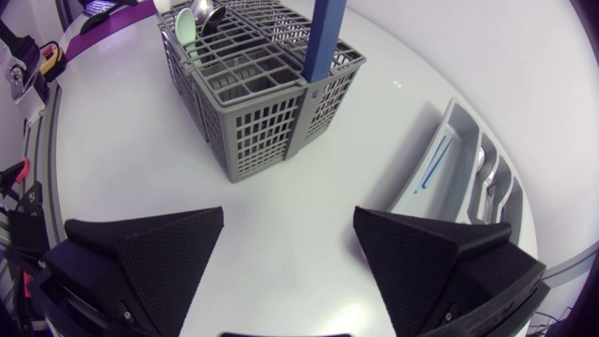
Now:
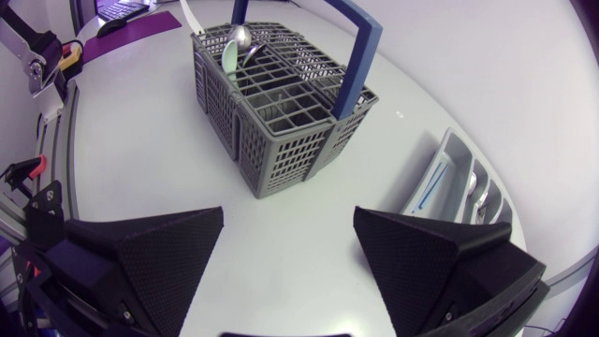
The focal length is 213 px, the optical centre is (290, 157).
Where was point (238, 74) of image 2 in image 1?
[196, 44]
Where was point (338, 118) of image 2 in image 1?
[309, 80]
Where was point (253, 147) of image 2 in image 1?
[214, 124]
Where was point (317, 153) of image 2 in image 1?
[293, 126]
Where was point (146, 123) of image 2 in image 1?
[121, 112]
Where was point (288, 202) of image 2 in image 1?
[268, 186]
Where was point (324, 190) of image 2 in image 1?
[310, 170]
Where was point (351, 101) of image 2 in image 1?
[324, 57]
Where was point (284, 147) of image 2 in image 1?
[244, 120]
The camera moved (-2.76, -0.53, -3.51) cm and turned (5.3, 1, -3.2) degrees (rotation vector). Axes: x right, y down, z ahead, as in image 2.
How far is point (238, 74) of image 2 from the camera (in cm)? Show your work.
Match in image 1: (196, 44)
Lens distortion: too large to triangulate
Depth ≈ 20.1 cm
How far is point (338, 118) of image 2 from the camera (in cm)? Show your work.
Match in image 1: (309, 80)
Lens distortion: small
Corrected for the turn = (309, 80) rotated by (-5.3, -1, 3.2) degrees = (308, 103)
Parallax in x = 308 - 338 = -30 px
Pixels from centre = 308 - 290 = 18 px
Depth = (focal length · move right - pixels from centre · move ahead) / parallax = (213 · (-2.76) - 18 · (-3.51)) / (-30) = (-587.88 - (-63.18)) / (-30) = -524.7 / (-30) = 17.5 cm
